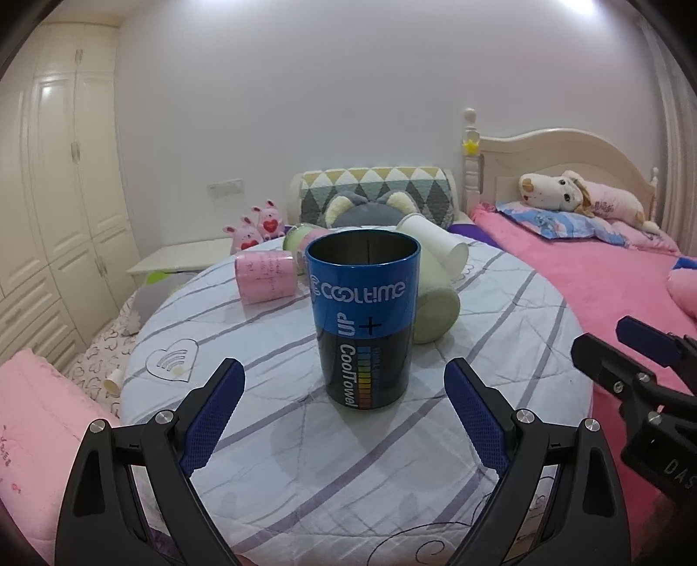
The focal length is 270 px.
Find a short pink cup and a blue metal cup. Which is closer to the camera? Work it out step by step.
Short pink cup: at (267, 276), depth ≈ 29.0 cm
Blue metal cup: at (364, 274), depth ≈ 12.6 cm
Depths: 12.6 < 29.0
Closer to the camera: blue metal cup
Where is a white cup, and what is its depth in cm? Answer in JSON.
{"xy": [451, 252], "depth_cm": 30.1}
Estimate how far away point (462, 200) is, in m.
1.20
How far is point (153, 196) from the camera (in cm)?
141.5
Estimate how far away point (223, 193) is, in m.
1.37
